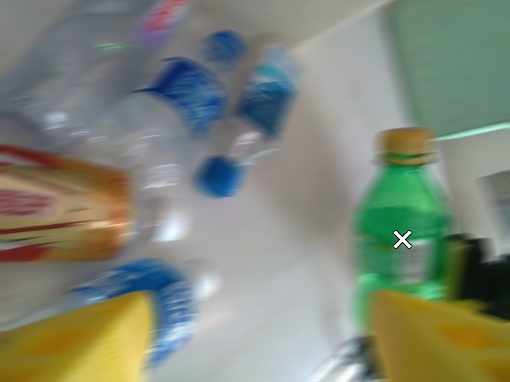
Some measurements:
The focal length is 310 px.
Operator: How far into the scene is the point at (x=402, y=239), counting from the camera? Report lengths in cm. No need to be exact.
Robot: 20 cm
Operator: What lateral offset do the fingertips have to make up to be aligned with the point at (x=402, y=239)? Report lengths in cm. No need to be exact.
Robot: right by 9 cm
